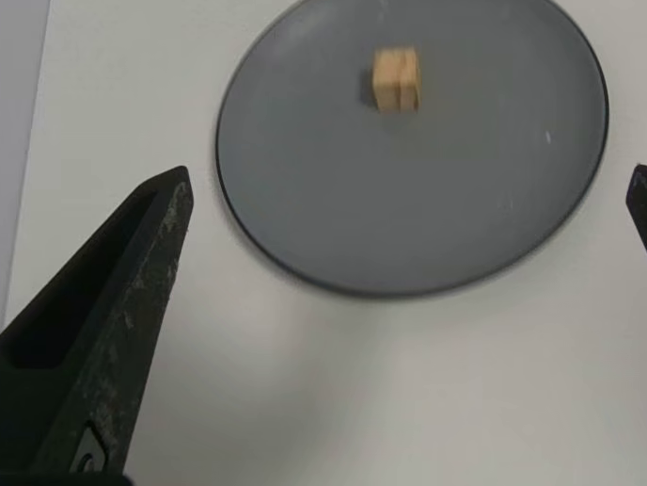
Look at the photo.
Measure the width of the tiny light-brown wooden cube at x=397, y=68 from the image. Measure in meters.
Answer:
0.027 meters
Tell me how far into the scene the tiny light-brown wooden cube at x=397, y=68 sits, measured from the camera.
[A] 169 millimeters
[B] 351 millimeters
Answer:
[B]
